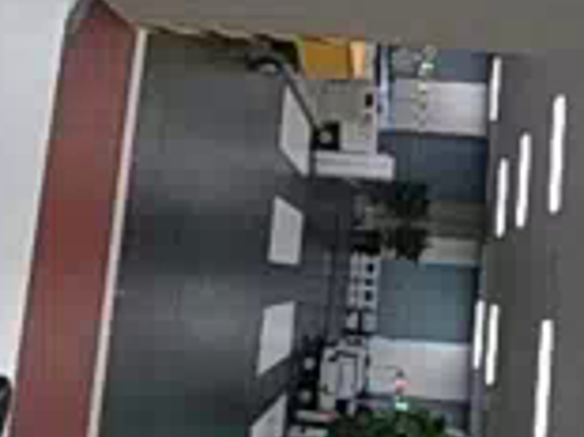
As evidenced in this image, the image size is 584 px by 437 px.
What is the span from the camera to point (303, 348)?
30.509ft

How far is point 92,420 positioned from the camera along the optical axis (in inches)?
123.99

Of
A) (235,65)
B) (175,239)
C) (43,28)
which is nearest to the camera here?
(43,28)

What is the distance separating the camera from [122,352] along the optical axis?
11.101 feet

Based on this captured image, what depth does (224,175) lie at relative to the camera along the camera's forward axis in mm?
4835

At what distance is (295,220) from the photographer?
7998 mm

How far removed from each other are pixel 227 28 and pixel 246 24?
0.09m

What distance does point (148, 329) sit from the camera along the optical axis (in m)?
3.69

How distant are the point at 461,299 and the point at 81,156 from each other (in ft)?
29.63

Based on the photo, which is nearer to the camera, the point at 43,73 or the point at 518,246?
the point at 43,73

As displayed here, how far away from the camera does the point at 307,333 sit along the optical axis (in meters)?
9.68

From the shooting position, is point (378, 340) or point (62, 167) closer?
point (62, 167)

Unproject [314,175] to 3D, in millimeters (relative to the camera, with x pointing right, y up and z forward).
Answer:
(254, 489, 9088)

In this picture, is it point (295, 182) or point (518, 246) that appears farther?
point (518, 246)

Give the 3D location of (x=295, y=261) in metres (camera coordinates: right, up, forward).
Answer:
(0.042, -0.423, 8.239)

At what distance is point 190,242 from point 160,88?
1.01 metres

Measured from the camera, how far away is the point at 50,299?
2690 millimetres

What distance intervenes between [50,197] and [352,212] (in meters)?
9.26

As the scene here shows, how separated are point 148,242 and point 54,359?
2.952 feet

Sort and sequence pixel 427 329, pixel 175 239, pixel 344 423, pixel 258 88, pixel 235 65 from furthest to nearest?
pixel 427 329 → pixel 344 423 → pixel 258 88 → pixel 235 65 → pixel 175 239

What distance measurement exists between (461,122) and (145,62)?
28.819 ft

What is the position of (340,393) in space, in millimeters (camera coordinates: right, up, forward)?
(592, -2084, 9923)

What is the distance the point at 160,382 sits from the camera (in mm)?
3942
